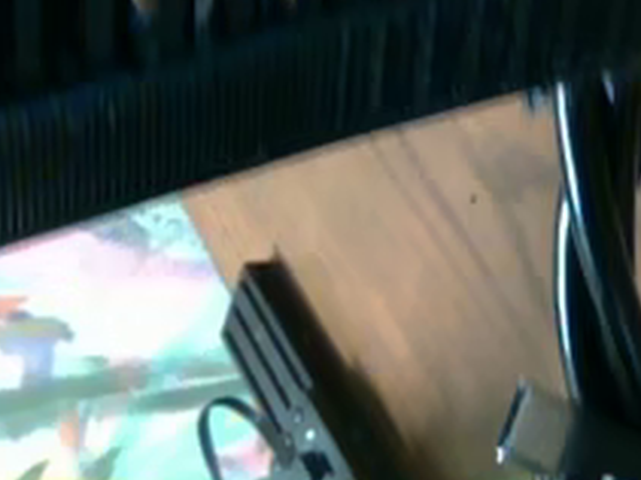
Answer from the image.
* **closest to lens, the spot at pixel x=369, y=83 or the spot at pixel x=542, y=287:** the spot at pixel x=369, y=83
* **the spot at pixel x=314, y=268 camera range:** 0.589 meters
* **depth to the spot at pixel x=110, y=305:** 1.161 meters
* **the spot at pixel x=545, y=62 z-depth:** 0.075 meters
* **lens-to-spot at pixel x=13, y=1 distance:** 0.074 meters
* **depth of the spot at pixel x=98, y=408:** 1.240 meters
